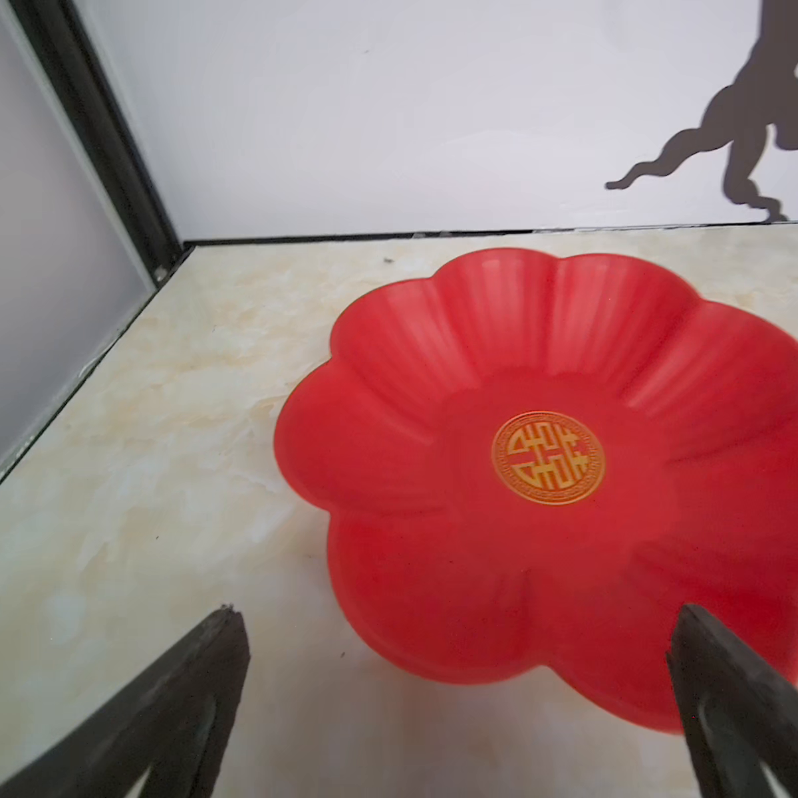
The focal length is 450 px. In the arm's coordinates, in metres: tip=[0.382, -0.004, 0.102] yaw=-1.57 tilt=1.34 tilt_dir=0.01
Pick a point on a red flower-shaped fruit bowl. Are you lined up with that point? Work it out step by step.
Red flower-shaped fruit bowl: at (568, 450)
Where the gripper would land if it went straight down: (460, 754)
Offset right in the picture: about 0.062 m
Offset up in the picture: about 0.126 m
Picture right, in the arm's axes = (cos(yaw), sin(yaw)) = (cos(-1.57), sin(-1.57)) = (0.001, -1.000)
Picture up, in the arm's axes = (-sin(yaw), cos(yaw)) = (1.000, 0.001)
Move = offset right * picture right + offset up * picture up = 0.062 * (0.001, -1.000) + 0.126 * (1.000, 0.001) = (0.126, -0.062) m
Target = tip + move = (0.382, -0.004) + (0.126, -0.062) = (0.508, -0.066) m
Distance to move = sqrt(0.126^2 + (-0.062)^2) = 0.140 m
Lined up (within 0.02 m)? 0.140 >= 0.02, so no
